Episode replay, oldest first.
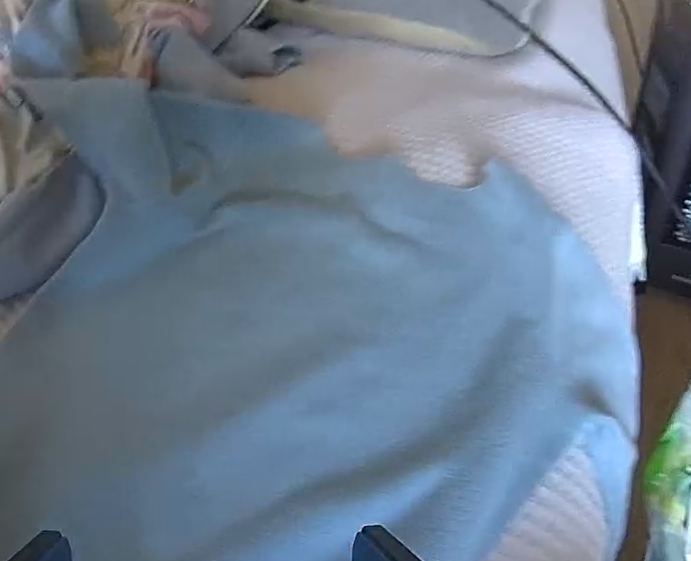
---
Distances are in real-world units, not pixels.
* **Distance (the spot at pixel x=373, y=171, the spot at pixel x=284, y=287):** 0.110 meters
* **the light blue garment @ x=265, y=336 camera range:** 0.343 meters
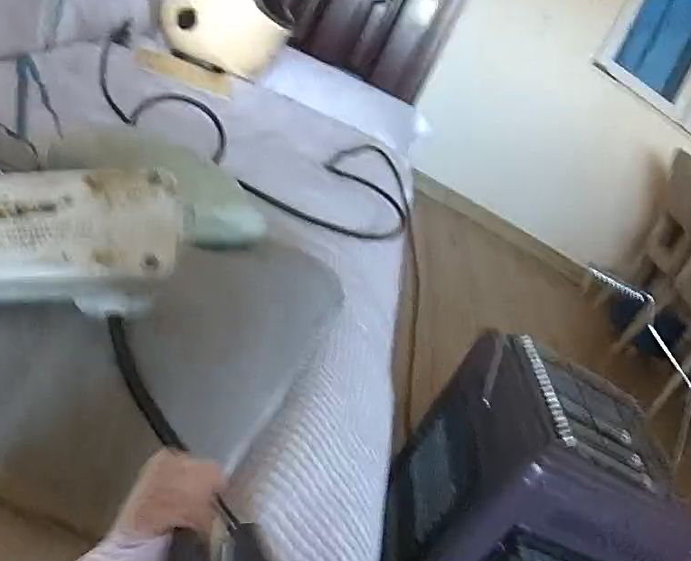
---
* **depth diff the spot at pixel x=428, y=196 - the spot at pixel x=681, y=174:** 0.588 meters
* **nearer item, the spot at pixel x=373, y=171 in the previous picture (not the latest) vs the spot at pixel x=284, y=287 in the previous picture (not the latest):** the spot at pixel x=284, y=287 in the previous picture (not the latest)
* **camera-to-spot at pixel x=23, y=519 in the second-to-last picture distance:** 0.275 meters
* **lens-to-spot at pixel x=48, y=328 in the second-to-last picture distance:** 0.351 meters
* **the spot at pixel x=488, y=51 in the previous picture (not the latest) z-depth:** 0.596 meters
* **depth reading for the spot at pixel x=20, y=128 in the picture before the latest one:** 0.400 meters
